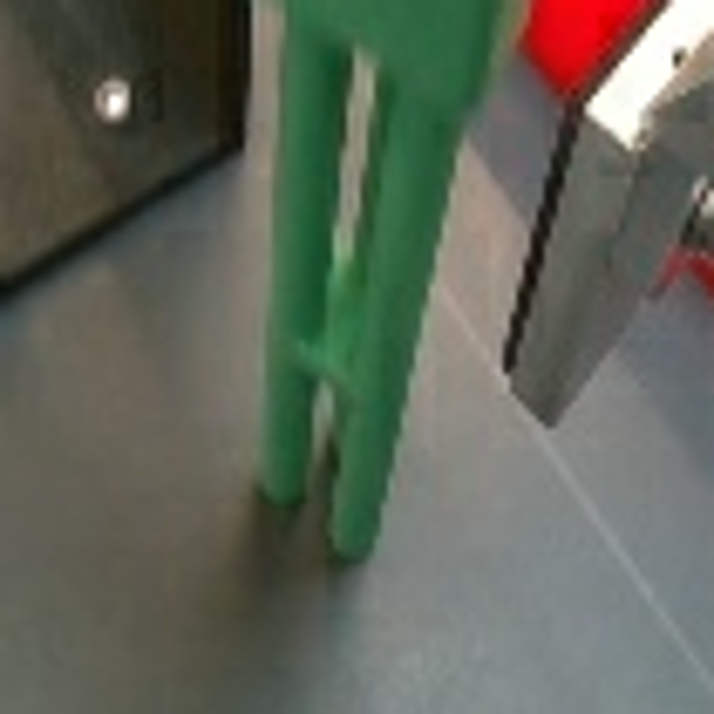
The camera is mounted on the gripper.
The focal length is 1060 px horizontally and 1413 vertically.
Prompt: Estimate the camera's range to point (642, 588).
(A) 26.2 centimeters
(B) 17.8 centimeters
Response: A

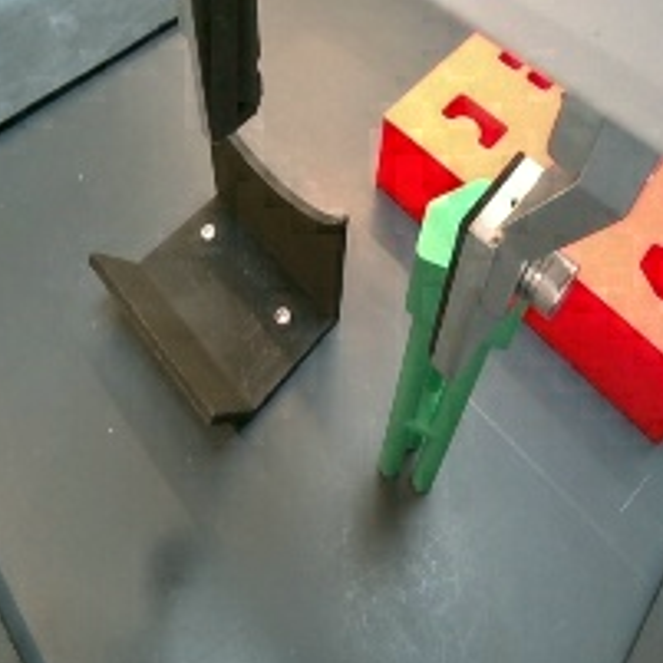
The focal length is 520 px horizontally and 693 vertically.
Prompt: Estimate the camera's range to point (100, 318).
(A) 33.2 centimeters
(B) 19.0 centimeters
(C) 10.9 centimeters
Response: A

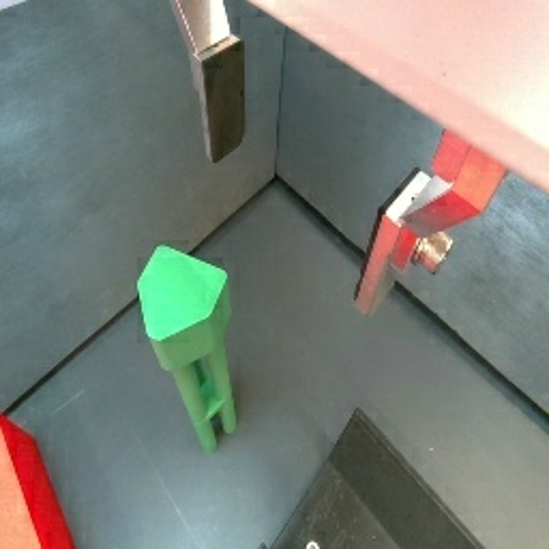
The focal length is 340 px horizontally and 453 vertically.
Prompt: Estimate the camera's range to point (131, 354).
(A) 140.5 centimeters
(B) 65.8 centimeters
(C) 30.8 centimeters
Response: C

